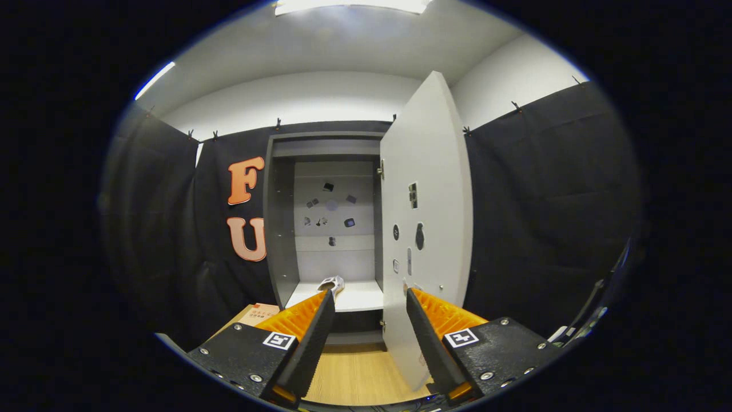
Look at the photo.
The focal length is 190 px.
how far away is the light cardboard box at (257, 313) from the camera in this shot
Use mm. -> roughly 667 millimeters
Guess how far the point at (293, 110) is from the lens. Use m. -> roughly 1.202 meters
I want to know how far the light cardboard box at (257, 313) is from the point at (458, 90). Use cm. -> roughly 289.6 centimeters
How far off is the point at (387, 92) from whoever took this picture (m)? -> roughly 1.416 meters
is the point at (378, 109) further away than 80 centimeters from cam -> yes
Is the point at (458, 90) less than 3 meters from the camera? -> yes
